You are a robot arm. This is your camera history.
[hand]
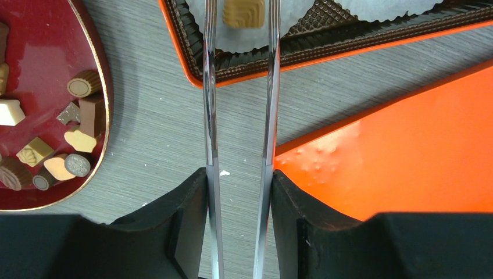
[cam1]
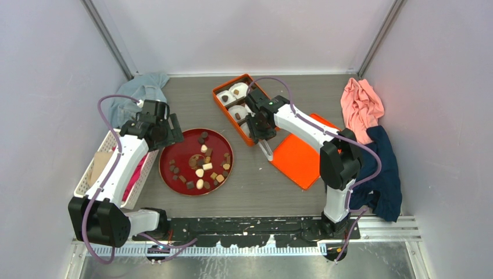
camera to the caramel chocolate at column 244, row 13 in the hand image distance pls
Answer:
16.6 centimeters
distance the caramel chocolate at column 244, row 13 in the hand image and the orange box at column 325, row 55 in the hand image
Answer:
6.1 centimeters
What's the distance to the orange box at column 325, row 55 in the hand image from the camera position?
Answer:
15.0 centimeters
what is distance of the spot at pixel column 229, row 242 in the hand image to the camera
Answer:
31.9 centimeters
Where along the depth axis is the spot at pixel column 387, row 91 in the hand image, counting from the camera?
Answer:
21.3 centimeters
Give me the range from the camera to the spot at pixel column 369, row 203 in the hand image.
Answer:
27.4 centimeters
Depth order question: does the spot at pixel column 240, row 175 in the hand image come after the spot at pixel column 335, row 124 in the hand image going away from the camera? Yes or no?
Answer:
Yes
